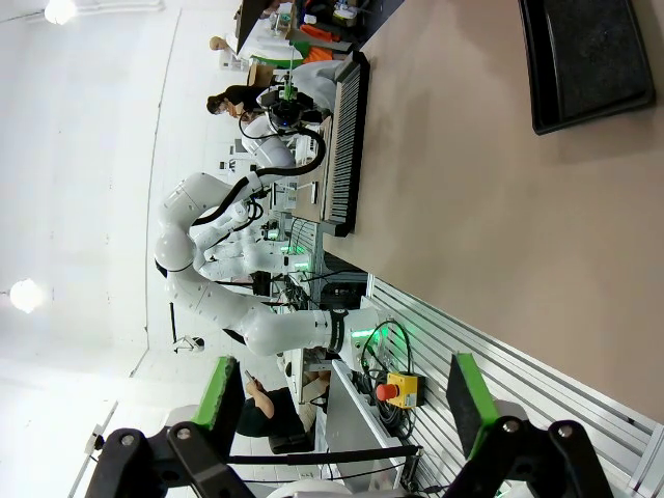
What's the depth to pixel [316, 196]?
Answer: 2.122 metres
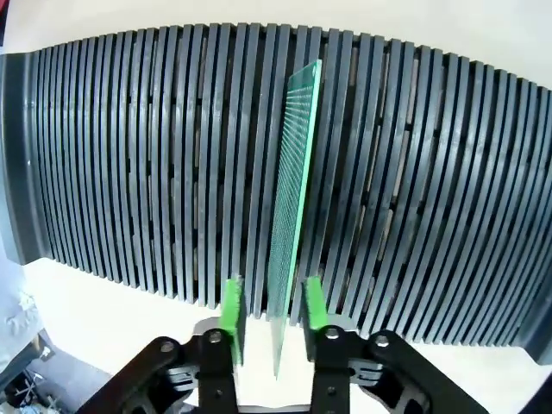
What's the depth to pixel [488, 308]?
Answer: 0.168 metres
